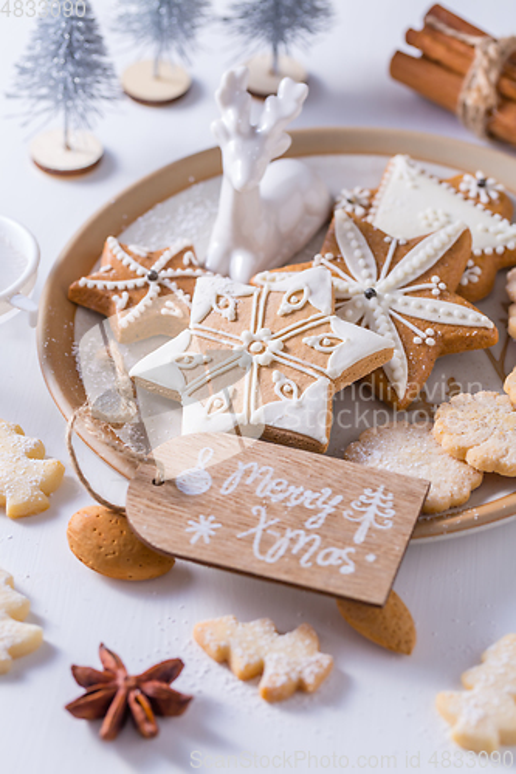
(1) The wooden tag seen at (276, 514) is how far from the white ceramic reindeer figurine seen at (261, 184) (centimeters)?
Solution: 12.7cm
(2) Teleop here, how wide is the wooden tag so I can set the jaws (centimeters)?
Solution: 3.3cm
(3) I'd like to know the width of the reindeer antler seen at (281, 115). Use centimeters.
Solution: 0.9cm
